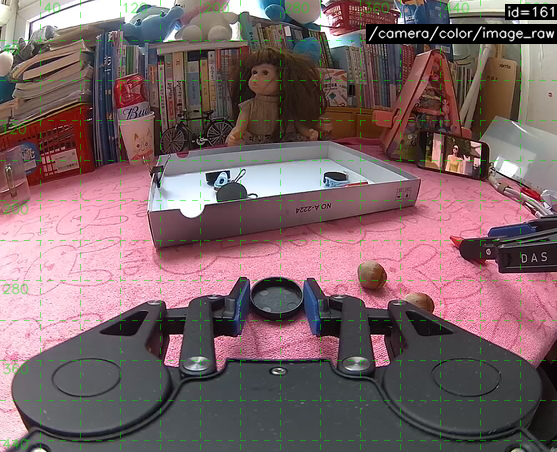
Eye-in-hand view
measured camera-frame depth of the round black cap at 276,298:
16.0 centimetres.
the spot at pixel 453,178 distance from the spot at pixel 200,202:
43.0 centimetres.
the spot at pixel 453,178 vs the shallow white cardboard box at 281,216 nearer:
The shallow white cardboard box at 281,216.
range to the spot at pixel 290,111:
48.1 centimetres.
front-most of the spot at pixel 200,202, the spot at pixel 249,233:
The spot at pixel 249,233.
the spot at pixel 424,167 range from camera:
45.8 centimetres.
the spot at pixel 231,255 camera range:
21.1 centimetres.
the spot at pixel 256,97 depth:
49.3 centimetres.
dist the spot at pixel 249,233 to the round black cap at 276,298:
9.0 centimetres.
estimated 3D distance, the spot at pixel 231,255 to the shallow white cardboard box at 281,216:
5.9 centimetres.
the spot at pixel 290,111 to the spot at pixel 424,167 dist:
27.7 centimetres.
